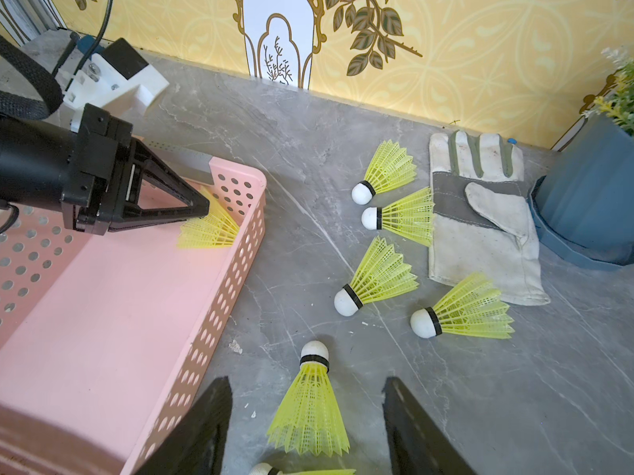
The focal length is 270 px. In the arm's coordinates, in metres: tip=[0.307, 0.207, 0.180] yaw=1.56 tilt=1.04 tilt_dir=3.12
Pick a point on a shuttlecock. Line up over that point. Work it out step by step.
Shuttlecock: at (310, 411)
Spot straight below the gripper: (299, 412)
Error right in the picture ≈ 0.009 m
Error up in the picture ≈ 0.001 m
Picture right, in the arm's axes = (cos(yaw), sin(yaw)) = (cos(1.56), sin(1.56)) = (0.011, 1.000)
Picture up, in the arm's axes = (-sin(yaw), cos(yaw)) = (-1.000, 0.011)
Move = error right × picture right + error up × picture up = 0.009 × (0.011, 1.000) + 0.001 × (-1.000, 0.011) = (-0.001, 0.009) m
Target = tip + move = (0.307, 0.207) + (-0.001, 0.009) = (0.306, 0.216) m
Length of the move = √((-0.001)² + 0.009²) = 0.009 m
Already lined up (within 0.02 m)? 0.009 < 0.02, so yes
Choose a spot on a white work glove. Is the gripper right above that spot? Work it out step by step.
White work glove: at (484, 230)
Spot straight below the gripper: (299, 412)
Error right in the picture ≈ 0.236 m
Error up in the picture ≈ 0.190 m
Picture right, in the arm's axes = (cos(yaw), sin(yaw)) = (cos(1.56), sin(1.56)) = (0.011, 1.000)
Picture up, in the arm's axes = (-sin(yaw), cos(yaw)) = (-1.000, 0.011)
Move = error right × picture right + error up × picture up = 0.236 × (0.011, 1.000) + 0.190 × (-1.000, 0.011) = (-0.187, 0.238) m
Target = tip + move = (0.307, 0.207) + (-0.187, 0.238) = (0.120, 0.445) m
Length of the move = √((-0.187)² + 0.238²) = 0.303 m
Lined up (within 0.02 m)? 0.303 ≥ 0.02, so no
